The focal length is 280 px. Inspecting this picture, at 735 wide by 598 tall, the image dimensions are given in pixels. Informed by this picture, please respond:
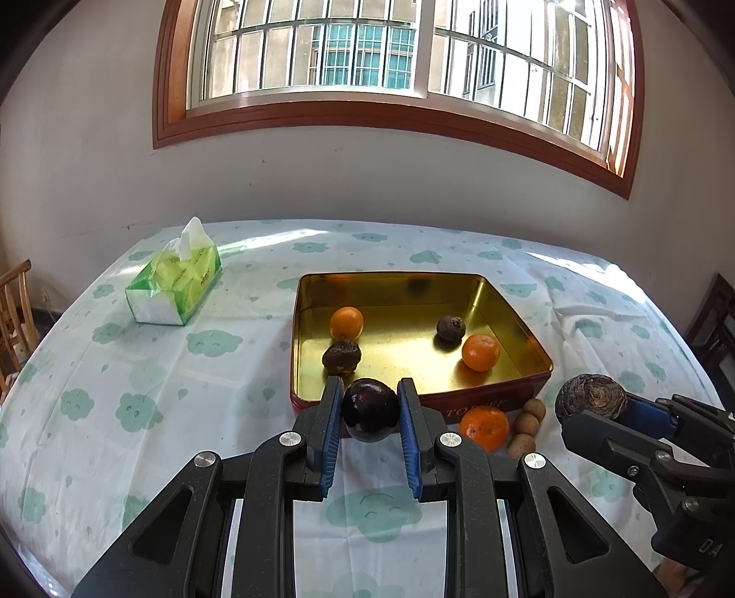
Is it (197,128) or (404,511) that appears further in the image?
(197,128)

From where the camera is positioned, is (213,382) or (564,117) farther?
(564,117)

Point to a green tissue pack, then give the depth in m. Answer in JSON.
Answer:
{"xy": [177, 287], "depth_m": 0.280}

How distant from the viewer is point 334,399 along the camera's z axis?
0.103 meters

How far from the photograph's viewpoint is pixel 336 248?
490mm

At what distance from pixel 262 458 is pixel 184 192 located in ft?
2.817

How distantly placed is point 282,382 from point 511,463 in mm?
222

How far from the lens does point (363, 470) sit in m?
0.190

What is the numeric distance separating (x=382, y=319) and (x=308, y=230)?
306mm

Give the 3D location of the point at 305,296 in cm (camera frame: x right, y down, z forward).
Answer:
(-7.5, -1.8, 32.4)

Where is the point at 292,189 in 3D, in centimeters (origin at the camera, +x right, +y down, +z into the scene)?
(-19.9, -31.5, 66.4)

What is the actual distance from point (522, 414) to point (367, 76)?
92.7 centimetres

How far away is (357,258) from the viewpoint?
464 millimetres

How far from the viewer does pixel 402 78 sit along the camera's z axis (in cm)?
63.9

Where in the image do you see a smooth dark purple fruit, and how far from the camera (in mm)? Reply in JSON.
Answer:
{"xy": [370, 409], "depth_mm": 105}

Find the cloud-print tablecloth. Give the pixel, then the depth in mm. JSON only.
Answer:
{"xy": [137, 391], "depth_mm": 209}

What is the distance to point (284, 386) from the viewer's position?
0.811 feet

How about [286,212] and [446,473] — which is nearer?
[446,473]

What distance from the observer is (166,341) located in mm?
271

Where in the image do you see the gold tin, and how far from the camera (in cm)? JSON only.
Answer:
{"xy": [528, 343], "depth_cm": 26.1}

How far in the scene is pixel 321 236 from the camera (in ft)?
1.730
